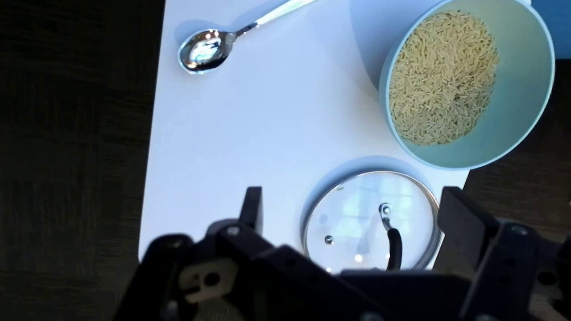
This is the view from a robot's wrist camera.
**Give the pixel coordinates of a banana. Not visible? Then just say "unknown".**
unknown

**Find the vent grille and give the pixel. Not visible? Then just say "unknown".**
unknown

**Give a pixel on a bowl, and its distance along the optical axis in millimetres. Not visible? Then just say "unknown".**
[520, 94], 317 millimetres

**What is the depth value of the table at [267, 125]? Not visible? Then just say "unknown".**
about 345 millimetres

